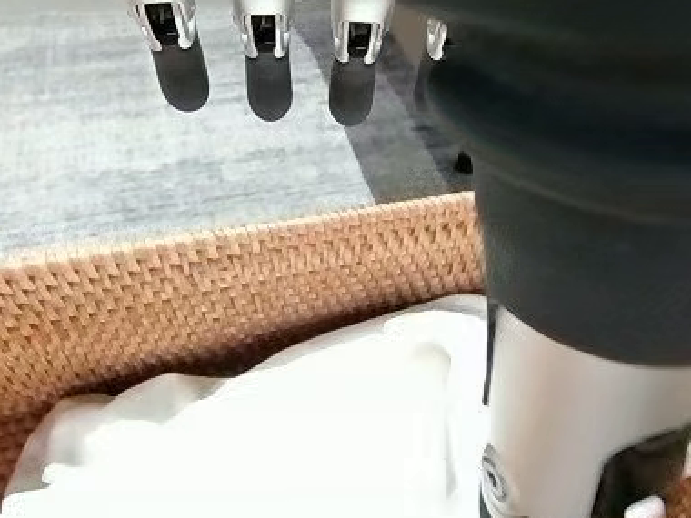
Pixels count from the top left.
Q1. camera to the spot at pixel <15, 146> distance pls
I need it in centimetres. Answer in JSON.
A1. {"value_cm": 59.2}

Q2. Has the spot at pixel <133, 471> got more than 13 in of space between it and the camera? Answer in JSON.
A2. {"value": false}

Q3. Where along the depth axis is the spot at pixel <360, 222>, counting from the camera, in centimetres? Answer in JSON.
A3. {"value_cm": 25.0}

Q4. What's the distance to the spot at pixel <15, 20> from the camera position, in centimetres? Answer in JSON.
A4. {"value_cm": 77.6}

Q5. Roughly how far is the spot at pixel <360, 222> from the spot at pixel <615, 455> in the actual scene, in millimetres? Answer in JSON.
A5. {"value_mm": 183}

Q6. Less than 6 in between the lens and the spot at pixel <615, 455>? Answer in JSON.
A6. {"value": true}

